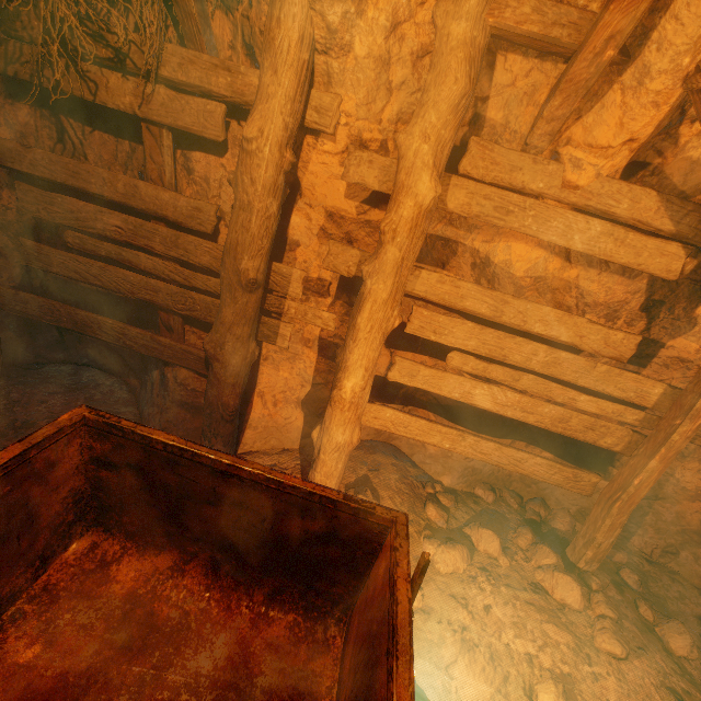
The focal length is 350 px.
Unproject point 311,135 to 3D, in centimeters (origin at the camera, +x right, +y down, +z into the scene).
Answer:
(-30, -168, 273)

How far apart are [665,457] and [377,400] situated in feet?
8.39

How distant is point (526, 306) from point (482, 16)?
1.91 metres

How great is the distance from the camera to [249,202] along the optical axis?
8.45ft

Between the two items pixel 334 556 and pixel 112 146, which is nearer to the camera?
pixel 334 556

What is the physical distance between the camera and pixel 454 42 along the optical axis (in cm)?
212

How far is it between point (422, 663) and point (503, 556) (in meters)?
1.33

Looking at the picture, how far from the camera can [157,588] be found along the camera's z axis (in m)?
1.62

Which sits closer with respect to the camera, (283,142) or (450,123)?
(450,123)

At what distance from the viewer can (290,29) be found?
220 cm

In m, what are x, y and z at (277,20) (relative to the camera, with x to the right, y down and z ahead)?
(-0.45, -2.06, 2.19)

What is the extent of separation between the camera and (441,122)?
2271 millimetres

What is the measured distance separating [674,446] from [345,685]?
3.03m

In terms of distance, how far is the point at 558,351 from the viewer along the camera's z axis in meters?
2.97

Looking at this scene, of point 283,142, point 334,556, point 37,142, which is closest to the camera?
point 334,556

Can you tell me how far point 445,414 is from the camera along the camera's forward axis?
408 cm

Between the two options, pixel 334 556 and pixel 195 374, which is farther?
pixel 195 374

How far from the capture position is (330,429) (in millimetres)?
3121

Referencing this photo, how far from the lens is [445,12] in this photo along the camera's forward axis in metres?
2.12

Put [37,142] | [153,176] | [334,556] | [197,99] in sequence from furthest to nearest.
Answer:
1. [37,142]
2. [153,176]
3. [197,99]
4. [334,556]

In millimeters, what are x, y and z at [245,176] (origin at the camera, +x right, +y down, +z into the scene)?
(-751, -1247, 2518)

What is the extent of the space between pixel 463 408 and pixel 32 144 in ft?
16.4

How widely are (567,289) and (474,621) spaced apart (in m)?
2.85
